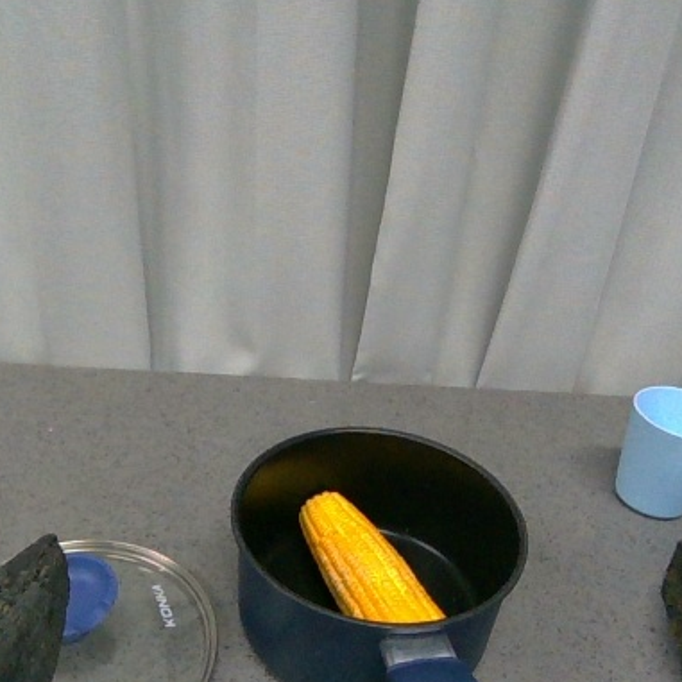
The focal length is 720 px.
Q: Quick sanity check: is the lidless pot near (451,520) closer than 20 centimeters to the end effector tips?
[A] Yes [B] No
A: [B]
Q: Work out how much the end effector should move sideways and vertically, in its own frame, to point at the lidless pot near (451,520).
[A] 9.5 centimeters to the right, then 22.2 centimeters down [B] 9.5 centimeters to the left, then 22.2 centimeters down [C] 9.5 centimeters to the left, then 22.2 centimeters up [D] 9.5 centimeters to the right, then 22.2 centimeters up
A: [A]
